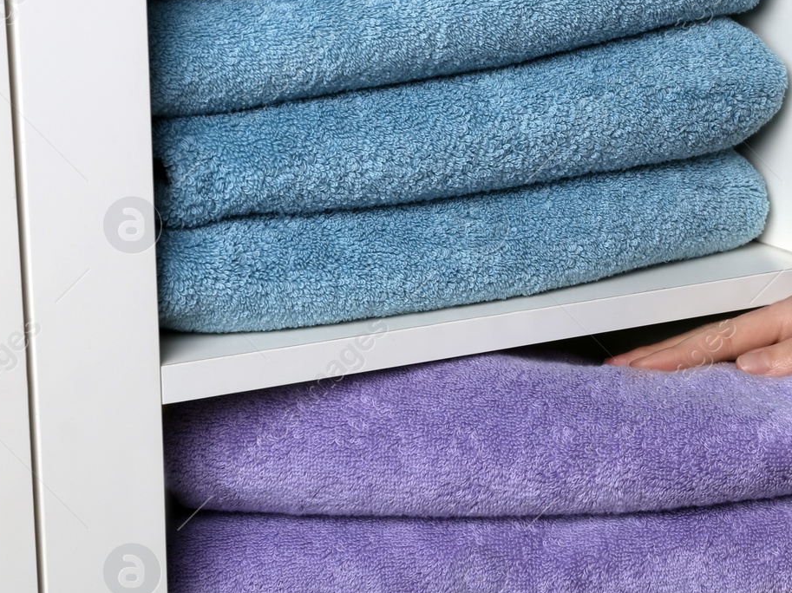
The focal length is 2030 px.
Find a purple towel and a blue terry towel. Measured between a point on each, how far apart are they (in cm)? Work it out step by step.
Purple towel: pixel (533, 438), depth ≈ 98.5 cm
Blue terry towel: pixel (474, 130), depth ≈ 100.3 cm
Gap across the image ≈ 15.5 cm
Depth gap = 100.3 - 98.5 = 1.8 cm
Straight-line distance = √(gap across the image² + depth gap²) = √(15.5² + 1.8²) = 15.6 cm
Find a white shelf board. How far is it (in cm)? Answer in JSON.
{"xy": [687, 292], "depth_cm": 106.8}
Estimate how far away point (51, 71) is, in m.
0.90
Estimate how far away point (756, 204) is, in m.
1.12
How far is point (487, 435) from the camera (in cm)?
98.4
